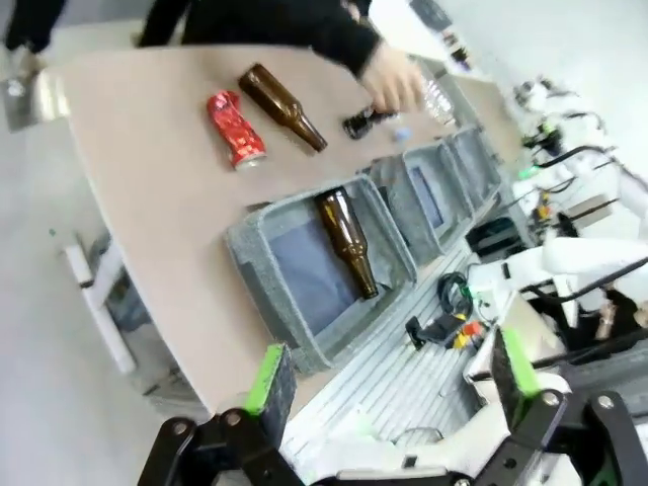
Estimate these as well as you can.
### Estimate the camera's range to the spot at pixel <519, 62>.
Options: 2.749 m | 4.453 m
2.749 m

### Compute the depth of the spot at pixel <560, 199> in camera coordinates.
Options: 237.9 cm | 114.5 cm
237.9 cm

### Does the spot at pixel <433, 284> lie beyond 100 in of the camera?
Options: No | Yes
No

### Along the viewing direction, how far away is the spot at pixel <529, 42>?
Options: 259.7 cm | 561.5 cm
259.7 cm

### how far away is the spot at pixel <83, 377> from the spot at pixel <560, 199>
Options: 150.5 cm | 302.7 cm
302.7 cm

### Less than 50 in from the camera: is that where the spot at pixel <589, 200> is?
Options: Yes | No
No

